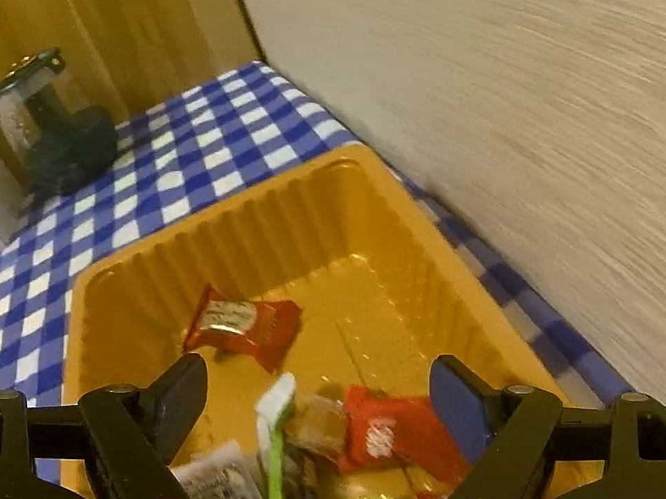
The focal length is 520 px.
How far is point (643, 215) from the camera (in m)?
0.169
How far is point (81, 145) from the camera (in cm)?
56.5
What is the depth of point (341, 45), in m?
0.400
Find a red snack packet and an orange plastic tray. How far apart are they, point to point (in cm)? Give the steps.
Red snack packet: pixel (252, 328), depth ≈ 30.0 cm
Orange plastic tray: pixel (333, 237), depth ≈ 34.7 cm
Difference in the image plane ≈ 7.2 cm
Depth difference = 34.7 − 30.0 = 4.7 cm
Straight-line distance = √(difference in the image plane² + depth difference²) = √(7.2² + 4.7²) = 8.6 cm
